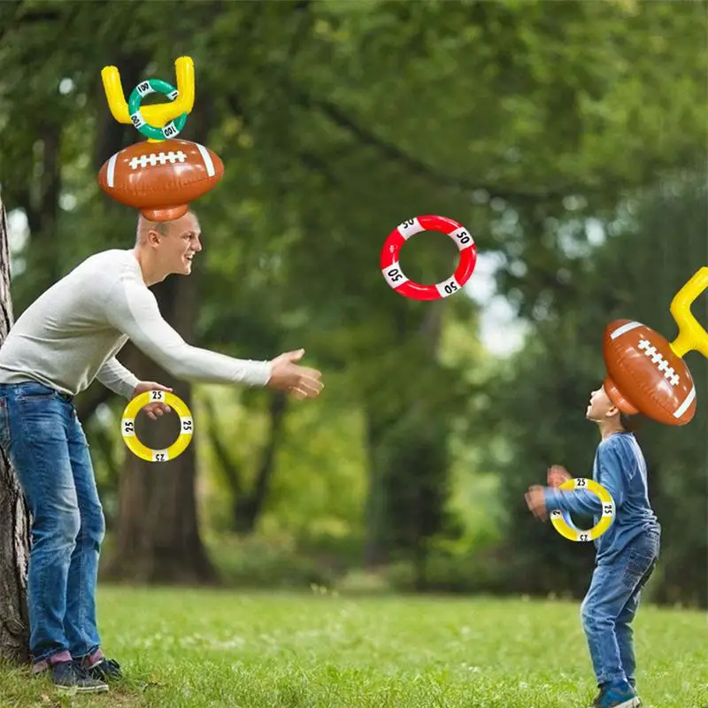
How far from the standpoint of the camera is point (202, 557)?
35984 mm

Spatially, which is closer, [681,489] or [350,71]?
[350,71]

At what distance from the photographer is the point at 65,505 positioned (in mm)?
10883

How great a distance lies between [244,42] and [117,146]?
6.58 m

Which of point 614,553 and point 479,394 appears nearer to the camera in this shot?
point 614,553

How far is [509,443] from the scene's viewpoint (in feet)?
126

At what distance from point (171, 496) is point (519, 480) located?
589 cm

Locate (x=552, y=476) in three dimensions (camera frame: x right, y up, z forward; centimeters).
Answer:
(90, -56, 1111)

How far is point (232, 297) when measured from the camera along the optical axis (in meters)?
48.4

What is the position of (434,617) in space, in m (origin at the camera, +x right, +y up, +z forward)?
(0.80, -2.61, 24.20)

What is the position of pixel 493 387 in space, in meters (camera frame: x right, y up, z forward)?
(2.31, -0.55, 40.42)

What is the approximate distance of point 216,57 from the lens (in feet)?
88.3

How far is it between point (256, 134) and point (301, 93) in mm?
1618

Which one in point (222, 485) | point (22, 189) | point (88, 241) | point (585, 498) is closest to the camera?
point (585, 498)

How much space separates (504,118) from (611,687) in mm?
25311

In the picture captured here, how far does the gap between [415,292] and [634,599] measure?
178 cm

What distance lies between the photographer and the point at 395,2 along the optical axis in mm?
27050

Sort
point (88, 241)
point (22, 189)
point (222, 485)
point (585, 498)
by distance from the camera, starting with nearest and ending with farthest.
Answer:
point (585, 498), point (88, 241), point (22, 189), point (222, 485)

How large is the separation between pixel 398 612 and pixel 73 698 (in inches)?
574

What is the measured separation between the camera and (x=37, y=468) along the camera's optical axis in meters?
10.8

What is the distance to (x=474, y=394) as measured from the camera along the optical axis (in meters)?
40.5

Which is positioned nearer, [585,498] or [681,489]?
[585,498]

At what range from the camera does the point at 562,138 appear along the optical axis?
35.2 metres
